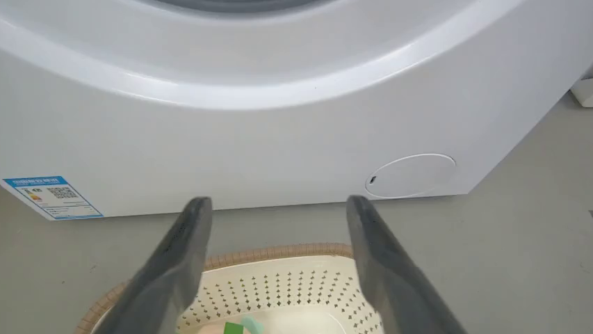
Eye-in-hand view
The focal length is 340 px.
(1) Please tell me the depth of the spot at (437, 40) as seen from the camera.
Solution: 28.2 centimeters
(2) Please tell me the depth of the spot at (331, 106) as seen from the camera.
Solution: 32.1 centimeters
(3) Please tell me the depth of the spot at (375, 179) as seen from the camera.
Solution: 44.3 centimeters
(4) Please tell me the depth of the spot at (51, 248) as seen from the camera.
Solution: 47.2 centimeters
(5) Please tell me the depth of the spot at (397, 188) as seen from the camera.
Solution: 47.2 centimeters
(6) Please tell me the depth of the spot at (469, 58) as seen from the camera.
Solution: 28.9 centimeters
